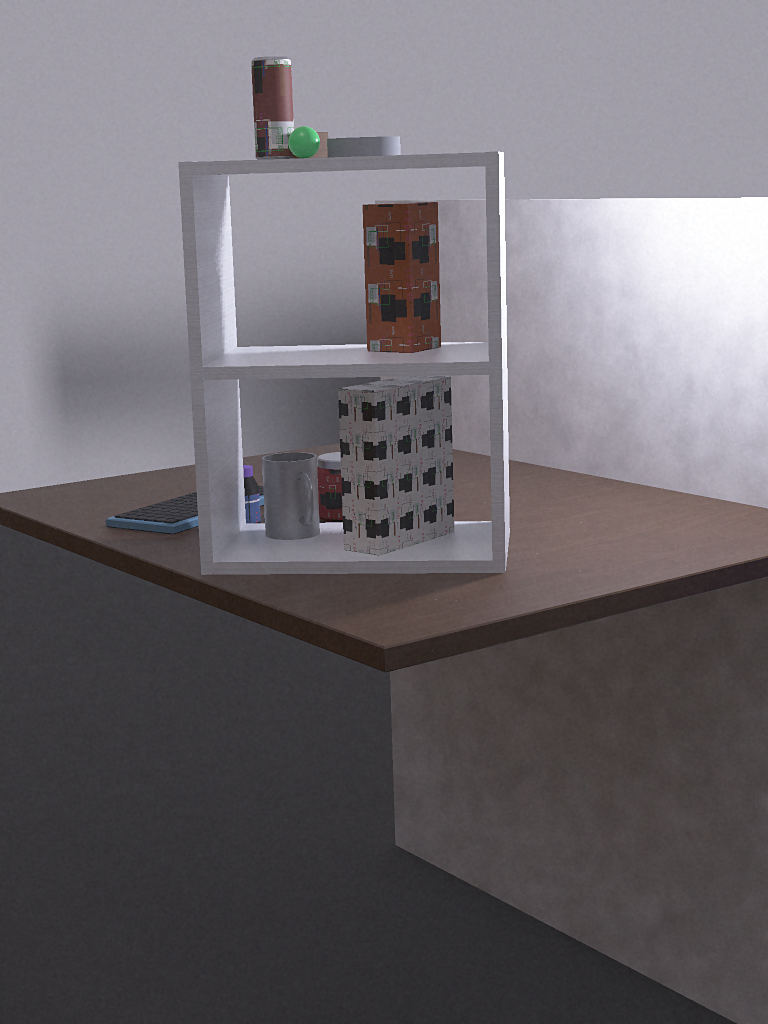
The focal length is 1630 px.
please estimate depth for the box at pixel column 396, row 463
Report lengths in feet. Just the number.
7.1
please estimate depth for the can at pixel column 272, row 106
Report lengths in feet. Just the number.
7.1
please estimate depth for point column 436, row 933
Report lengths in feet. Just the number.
9.9
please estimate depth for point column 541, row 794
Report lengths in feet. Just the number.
9.8
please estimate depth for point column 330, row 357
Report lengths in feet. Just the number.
7.1
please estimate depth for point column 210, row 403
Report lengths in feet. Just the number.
7.0
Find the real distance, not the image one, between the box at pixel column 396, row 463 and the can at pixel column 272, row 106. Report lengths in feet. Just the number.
1.6
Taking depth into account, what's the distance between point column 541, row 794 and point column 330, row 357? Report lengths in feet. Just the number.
3.8
